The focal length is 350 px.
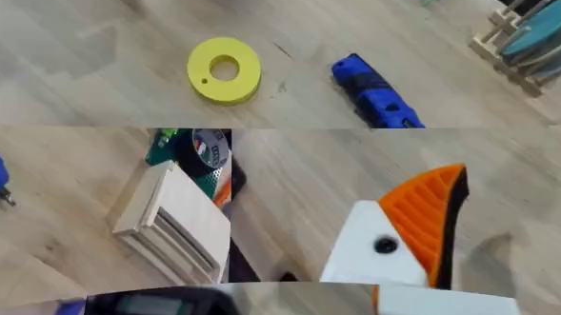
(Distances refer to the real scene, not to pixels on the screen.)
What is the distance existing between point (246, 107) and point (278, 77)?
0.061m

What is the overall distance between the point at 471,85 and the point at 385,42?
0.145 meters

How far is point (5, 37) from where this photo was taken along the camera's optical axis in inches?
16.39

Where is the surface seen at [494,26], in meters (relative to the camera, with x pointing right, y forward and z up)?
(0.346, 0.547, 0.213)

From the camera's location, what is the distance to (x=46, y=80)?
41.0 cm

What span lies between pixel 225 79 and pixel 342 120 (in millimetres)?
160

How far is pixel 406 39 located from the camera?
0.510 meters

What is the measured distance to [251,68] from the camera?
438 mm

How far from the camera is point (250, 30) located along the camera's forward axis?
47.1 cm

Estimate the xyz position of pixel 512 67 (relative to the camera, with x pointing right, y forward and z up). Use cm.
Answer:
(34.8, 50.7, 13.6)

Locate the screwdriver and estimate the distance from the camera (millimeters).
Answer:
(373, 94), 433 millimeters

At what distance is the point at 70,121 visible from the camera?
1.314 ft

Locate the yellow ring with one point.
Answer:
(225, 70)

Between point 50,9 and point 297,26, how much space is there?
1.020 feet

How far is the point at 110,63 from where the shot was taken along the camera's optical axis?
0.428 m

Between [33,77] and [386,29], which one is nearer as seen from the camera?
[33,77]

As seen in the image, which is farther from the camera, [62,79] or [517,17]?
[517,17]

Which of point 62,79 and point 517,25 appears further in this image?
point 517,25

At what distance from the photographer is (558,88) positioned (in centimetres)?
53.2
